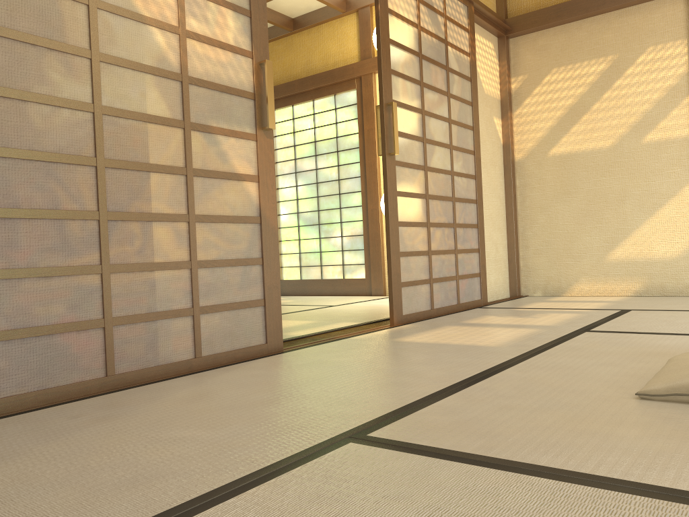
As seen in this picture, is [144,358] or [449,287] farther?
[449,287]

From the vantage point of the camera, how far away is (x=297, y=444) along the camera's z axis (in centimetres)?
132

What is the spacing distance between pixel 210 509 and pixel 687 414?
111 centimetres

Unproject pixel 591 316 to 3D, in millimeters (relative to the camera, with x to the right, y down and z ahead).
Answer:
(1405, 331, 3390)

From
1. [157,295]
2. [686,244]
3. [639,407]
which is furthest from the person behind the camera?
[686,244]

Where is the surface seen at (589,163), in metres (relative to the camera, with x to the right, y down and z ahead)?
(1.97, -0.76, 4.80)

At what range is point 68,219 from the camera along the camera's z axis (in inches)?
75.8

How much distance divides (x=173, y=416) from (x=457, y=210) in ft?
9.68

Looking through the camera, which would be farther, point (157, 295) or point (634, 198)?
point (634, 198)

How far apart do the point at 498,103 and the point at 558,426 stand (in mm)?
4176

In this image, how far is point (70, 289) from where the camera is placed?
1920 millimetres

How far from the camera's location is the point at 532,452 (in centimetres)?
119

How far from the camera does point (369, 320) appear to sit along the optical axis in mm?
3774

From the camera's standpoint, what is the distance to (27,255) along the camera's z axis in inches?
71.5

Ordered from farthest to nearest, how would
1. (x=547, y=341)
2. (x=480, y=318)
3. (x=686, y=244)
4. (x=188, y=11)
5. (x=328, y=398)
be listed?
(x=686, y=244)
(x=480, y=318)
(x=547, y=341)
(x=188, y=11)
(x=328, y=398)

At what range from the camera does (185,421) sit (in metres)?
1.55

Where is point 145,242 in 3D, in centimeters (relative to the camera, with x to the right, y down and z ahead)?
(-72, -6, 215)

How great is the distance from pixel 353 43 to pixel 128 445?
5460 mm

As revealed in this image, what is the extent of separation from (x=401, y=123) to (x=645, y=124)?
218cm

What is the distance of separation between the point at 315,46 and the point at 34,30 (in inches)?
192

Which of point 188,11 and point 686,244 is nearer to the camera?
point 188,11

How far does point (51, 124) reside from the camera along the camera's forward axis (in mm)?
1890

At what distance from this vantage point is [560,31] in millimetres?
4905
